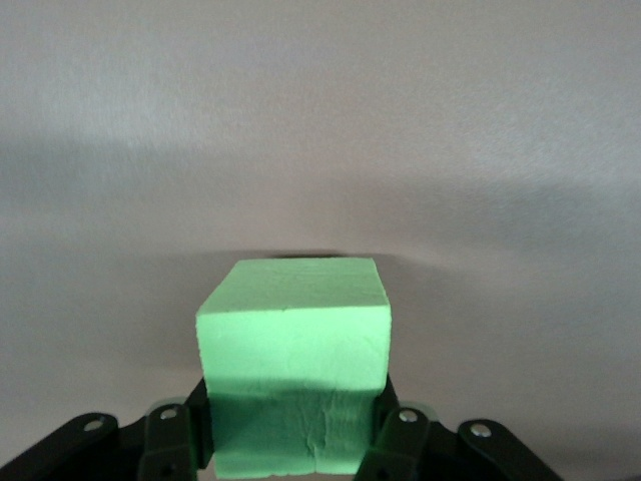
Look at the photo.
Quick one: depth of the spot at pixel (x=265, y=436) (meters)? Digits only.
0.126
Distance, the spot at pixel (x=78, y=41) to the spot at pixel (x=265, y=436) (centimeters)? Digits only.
18.9
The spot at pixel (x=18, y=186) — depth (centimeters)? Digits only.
19.1
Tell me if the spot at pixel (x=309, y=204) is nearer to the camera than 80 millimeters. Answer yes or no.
No.
